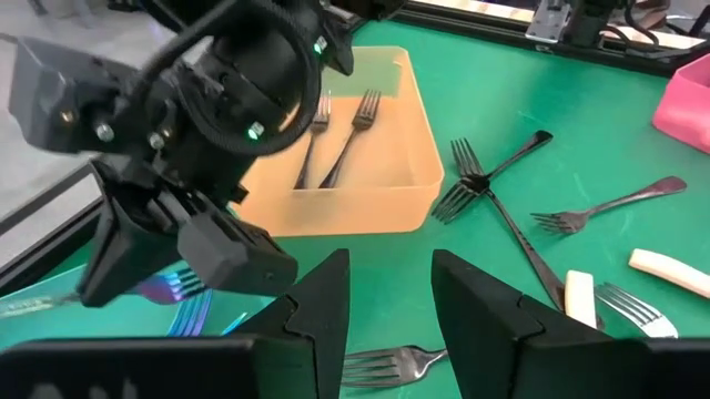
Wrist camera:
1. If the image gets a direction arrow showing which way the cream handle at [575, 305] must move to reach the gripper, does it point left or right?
left
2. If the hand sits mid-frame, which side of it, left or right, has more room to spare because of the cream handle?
left
